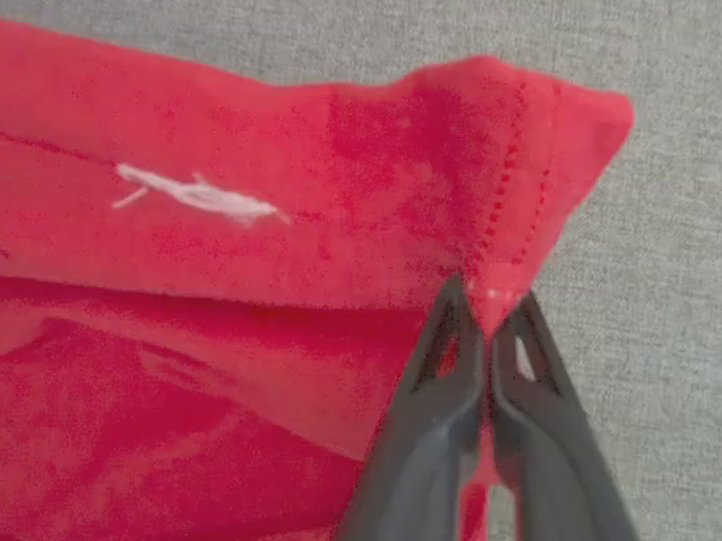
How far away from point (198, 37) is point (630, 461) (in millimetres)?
147

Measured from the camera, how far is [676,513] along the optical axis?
15.0 centimetres

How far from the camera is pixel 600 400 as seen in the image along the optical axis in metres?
0.15

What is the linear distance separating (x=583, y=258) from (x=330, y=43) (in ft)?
0.27

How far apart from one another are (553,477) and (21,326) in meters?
0.13

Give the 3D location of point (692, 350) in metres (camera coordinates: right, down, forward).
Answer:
(0.080, 0.020, 0.150)

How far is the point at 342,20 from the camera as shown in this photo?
163 mm

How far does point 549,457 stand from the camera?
71 mm

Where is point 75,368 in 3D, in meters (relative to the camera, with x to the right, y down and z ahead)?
(-0.064, 0.022, 0.160)

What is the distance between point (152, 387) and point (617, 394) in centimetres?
10.8

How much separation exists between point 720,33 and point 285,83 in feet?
0.36

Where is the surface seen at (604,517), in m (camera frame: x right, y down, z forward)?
(0.024, 0.024, 0.063)

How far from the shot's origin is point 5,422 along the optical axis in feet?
0.53

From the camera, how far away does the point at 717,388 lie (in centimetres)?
15.0

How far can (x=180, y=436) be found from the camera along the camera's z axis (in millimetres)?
158

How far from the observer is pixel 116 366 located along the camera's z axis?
0.521 ft

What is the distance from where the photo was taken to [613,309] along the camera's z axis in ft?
0.50
